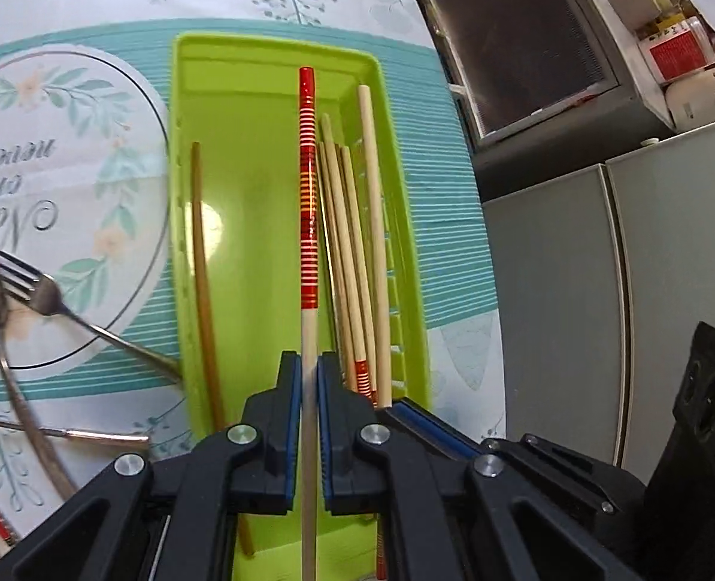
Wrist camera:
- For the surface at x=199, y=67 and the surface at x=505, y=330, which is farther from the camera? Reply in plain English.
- Depth comparison of the surface at x=199, y=67 and the surface at x=505, y=330: the farther is the surface at x=505, y=330.
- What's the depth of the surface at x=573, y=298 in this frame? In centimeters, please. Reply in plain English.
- The z-distance from the camera to the surface at x=573, y=298 is 51.0 centimetres.
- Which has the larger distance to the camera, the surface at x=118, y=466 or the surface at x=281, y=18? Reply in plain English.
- Checking the surface at x=118, y=466 against the surface at x=281, y=18, the farther from the camera turns out to be the surface at x=281, y=18.
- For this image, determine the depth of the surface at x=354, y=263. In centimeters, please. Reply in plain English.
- The range from the camera to the surface at x=354, y=263 is 21.4 centimetres.
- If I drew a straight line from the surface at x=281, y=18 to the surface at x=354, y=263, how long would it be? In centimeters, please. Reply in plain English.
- The surface at x=281, y=18 and the surface at x=354, y=263 are 18.6 centimetres apart.
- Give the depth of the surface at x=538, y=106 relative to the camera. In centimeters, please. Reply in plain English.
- The distance between the lens and the surface at x=538, y=106 is 49.2 centimetres.
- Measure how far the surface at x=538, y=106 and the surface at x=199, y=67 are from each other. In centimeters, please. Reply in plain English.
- Between the surface at x=538, y=106 and the surface at x=199, y=67, the distance is 53.5 centimetres.
